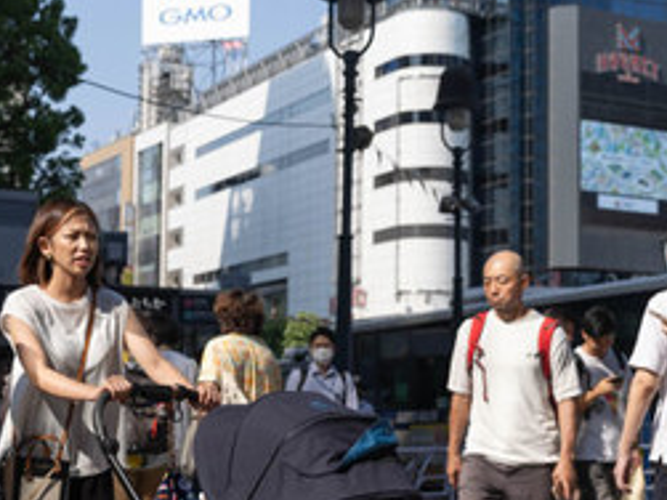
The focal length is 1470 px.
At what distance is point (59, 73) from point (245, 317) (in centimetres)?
2950

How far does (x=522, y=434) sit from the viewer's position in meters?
6.81

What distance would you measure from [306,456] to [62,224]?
1.34 metres

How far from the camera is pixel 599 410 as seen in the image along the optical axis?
10.6 meters

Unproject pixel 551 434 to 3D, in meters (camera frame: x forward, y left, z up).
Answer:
(6.82, -1.02, -0.86)

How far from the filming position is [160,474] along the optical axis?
16.9 ft

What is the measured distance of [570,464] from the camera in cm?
670

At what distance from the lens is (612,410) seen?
10748mm

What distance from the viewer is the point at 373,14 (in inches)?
645

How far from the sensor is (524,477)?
678 centimetres

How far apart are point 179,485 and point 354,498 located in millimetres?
3529

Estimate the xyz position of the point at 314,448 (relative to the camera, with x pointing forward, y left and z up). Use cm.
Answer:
(424, 5, -58)

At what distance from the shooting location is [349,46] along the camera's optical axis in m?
15.9

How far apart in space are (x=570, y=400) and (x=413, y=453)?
38.8 ft

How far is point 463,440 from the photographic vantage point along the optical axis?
721cm

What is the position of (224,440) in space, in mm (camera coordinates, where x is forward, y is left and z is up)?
(4450, 331, -579)

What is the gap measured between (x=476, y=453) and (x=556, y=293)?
65.8ft
